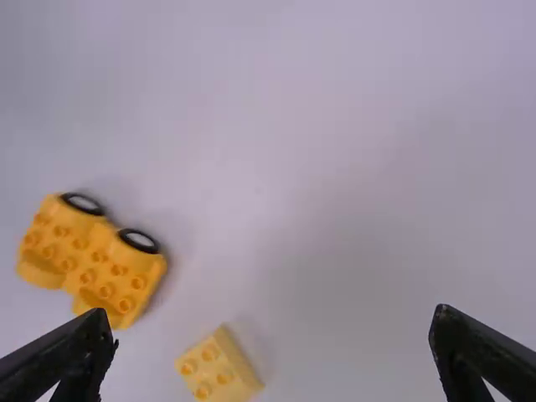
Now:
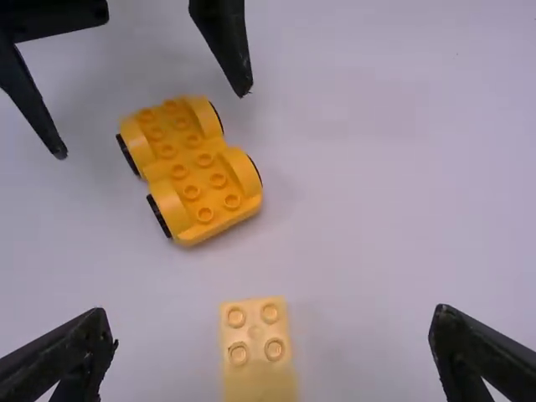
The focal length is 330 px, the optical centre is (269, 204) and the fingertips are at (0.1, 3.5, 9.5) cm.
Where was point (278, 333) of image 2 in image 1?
[222, 365]
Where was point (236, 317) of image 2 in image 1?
[188, 368]
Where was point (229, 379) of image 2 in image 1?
out of view
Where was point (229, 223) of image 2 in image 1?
[148, 296]
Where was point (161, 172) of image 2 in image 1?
[74, 287]
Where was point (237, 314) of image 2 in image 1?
[188, 366]
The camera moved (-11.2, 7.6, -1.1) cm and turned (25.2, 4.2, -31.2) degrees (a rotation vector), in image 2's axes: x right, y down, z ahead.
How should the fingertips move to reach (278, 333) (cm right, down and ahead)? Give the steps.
Match in image 1: (222, 365)
Lens distortion: small
Corrected for the turn = (222, 365) rotated by (-25.2, -4.2, 31.2) degrees = (16, 525)
Disparity in x = 16 - 278 = -262 px
Pixels from centre = 16 - 269 = -253 px
Depth = (focal length * move right - pixels from centre * move ahead) / disparity = (330 * (-11.2) - (-253) * (-1.1)) / (-262) = (-3696 - 278.3) / (-262) = -3974.3 / (-262) = 15.2 cm
Right of the camera = (x - centre x) * depth / focal length = (278 - 269) * 15.2 / 330 = 0.4 cm
Down from the camera = (y - centre y) * depth / focal length = (333 - 204) * 15.2 / 330 = 5.9 cm
From the fingertips = (right, down, depth) - fingertips = (0.4, 5.9, 15.2) - (0.1, 3.5, 9.5) = (0.3, 2.4, 5.7) cm
Is that point where the fingertips would close? no
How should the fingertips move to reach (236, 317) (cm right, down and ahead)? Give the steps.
Match in image 1: (188, 368)
Lens distortion: small
Corrected for the turn = (188, 368) rotated by (-25.2, -4.2, 31.2) degrees = (-27, 503)
Disparity in x = -27 - 236 = -263 px
Pixels from centre = -27 - 269 = -296 px
Depth = (focal length * move right - pixels from centre * move ahead) / disparity = (330 * (-11.2) - (-296) * (-1.1)) / (-263) = (-3696 - 325.6) / (-263) = -4021.6 / (-263) = 15.3 cm
Right of the camera = (x - centre x) * depth / focal length = (236 - 269) * 15.3 / 330 = -1.5 cm
Down from the camera = (y - centre y) * depth / focal length = (317 - 204) * 15.3 / 330 = 5.2 cm
From the fingertips = (right, down, depth) - fingertips = (-1.5, 5.2, 15.3) - (0.1, 3.5, 9.5) = (-1.6, 1.7, 5.8) cm
Is that point where the fingertips would close? no
